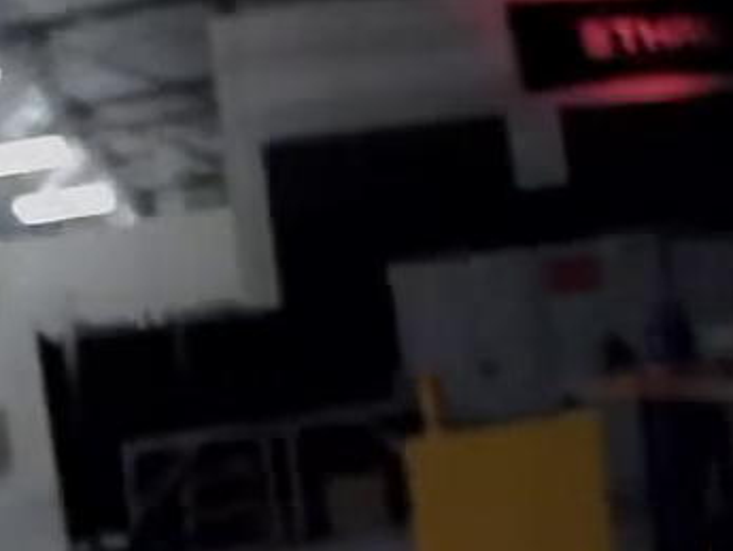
What's the camera depth reading for the point at (126,113)? That's 375 cm.
How far do you reckon the point at (629,60) is from the point at (126,113)? Roughly 162 cm.
what depth is the point at (629,60) at 329 cm from the camera.
